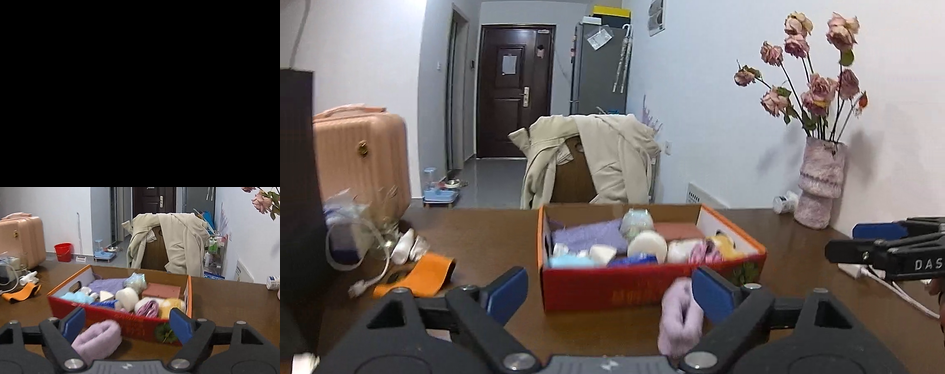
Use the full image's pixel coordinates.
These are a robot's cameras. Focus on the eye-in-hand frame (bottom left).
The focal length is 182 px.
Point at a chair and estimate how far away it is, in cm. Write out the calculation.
Pixel: (155, 250)
Edge pixels: (145, 246), (166, 250)
Span in pixels = √((166 − 145)² + (250 − 246)²) = 21 px
Actual span ≈ 14.0 cm
Depth = focal length × actual span / span in pixels = 182 × 14.0 / 21 = 121.3 cm
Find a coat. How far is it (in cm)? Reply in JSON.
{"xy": [183, 241], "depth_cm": 110.1}
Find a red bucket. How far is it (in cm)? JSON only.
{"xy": [63, 252], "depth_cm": 295.3}
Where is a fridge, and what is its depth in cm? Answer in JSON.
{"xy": [198, 187], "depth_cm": 256.1}
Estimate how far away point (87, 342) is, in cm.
29.0
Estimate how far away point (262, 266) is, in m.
0.842
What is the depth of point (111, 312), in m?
0.350
